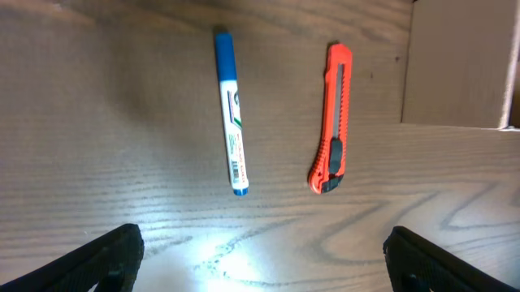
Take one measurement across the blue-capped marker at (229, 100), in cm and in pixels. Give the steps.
Physical size ≈ 13.8 cm
Endpoints: (222, 33), (240, 195)
Size in pixels = √((240 − 222)² + (195 − 33)²) = 163 px
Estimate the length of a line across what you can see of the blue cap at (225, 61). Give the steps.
Physical size ≈ 3.8 cm
Endpoints: (222, 33), (227, 79)
Size in pixels = √((227 − 222)² + (79 − 33)²) = 46 px
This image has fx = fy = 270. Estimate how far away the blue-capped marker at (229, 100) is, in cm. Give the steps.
Distance = focal length × physical size ÷ size in pixels = 270 × 13.8 ÷ 163 = 22.9 cm
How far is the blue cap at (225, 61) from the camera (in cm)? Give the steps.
Distance = focal length × physical size ÷ size in pixels = 270 × 3.8 ÷ 46 = 22.3 cm
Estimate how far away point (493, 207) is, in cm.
36.9
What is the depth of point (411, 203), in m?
0.320
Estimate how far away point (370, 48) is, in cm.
27.5
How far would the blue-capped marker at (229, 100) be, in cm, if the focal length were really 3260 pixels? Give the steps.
Distance = focal length × physical size ÷ size in pixels = 3260 × 13.8 ÷ 163 = 276.0 cm
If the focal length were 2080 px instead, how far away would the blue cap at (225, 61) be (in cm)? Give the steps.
Distance = focal length × physical size ÷ size in pixels = 2080 × 3.8 ÷ 46 = 171.8 cm
